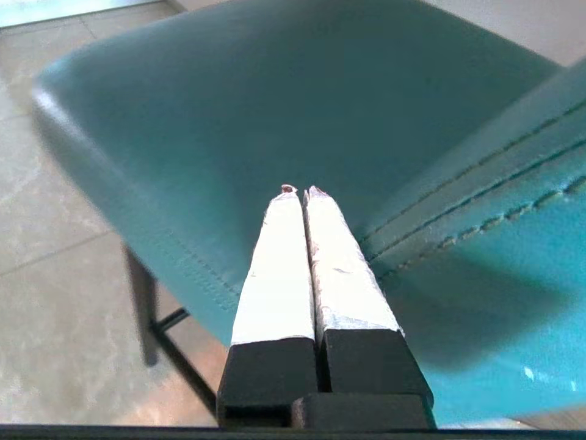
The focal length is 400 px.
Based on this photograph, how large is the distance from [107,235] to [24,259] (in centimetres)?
19.0

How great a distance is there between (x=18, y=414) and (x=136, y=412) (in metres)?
0.204

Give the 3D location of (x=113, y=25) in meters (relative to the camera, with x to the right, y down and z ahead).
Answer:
(-0.779, -0.845, 1.674)

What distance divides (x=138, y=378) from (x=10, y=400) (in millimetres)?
227

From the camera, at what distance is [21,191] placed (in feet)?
3.300

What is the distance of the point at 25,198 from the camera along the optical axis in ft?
3.256

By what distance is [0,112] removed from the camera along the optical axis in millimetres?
1217

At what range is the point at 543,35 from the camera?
61.1cm

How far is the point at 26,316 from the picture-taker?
2.568 ft

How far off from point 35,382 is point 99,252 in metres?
0.313

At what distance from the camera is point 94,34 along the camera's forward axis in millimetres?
1603

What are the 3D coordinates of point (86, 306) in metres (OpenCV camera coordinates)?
(-0.444, 0.185, 0.817)

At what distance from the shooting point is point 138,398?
0.712 m

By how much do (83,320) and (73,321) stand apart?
0.021 meters

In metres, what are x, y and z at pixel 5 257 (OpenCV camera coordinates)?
(-0.665, 0.087, 0.867)

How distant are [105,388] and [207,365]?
7.59 inches

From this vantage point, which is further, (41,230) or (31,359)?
(41,230)

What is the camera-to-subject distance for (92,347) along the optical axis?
2.498 feet

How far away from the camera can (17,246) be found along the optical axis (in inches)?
35.12
